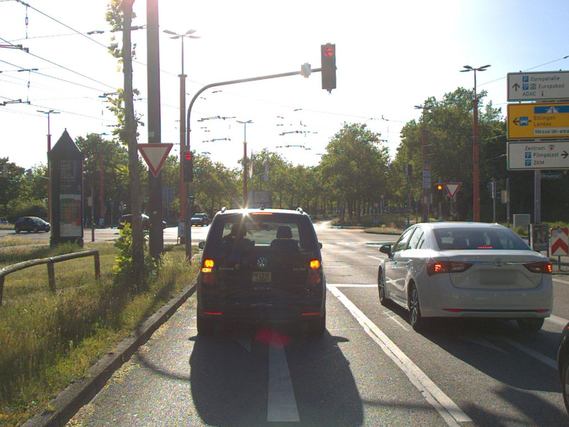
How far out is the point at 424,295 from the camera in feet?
28.5

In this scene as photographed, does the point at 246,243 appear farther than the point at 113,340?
Yes

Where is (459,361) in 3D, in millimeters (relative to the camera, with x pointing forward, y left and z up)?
(7076, -1922, -1551)

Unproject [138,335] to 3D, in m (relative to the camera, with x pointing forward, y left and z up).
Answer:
(7.61, 1.75, -1.39)

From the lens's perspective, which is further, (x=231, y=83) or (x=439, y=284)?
(x=231, y=83)

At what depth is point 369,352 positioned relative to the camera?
24.5 ft

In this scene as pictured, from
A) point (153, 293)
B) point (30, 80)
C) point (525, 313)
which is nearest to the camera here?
point (525, 313)

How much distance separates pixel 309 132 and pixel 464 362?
32.4 m

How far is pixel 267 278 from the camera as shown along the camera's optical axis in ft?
26.2

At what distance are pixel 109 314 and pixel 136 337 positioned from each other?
131 cm

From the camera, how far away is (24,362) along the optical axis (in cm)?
550

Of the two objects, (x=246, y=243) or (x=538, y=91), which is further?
(x=538, y=91)

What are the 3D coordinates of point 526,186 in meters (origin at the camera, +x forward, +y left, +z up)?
(69.73, -26.14, 2.80)

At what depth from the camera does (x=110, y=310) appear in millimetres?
8704

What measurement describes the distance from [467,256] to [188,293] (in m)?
5.54

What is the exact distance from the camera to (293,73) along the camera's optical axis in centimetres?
1742

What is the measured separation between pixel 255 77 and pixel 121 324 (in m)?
10.8

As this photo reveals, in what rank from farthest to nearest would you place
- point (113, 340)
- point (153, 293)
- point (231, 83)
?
point (231, 83) > point (153, 293) > point (113, 340)

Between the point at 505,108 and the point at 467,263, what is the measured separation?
630 inches

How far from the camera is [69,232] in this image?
29.6 metres

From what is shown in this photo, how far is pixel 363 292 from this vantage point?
1352cm

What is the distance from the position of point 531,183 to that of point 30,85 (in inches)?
2332

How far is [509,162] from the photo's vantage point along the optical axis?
74.6ft
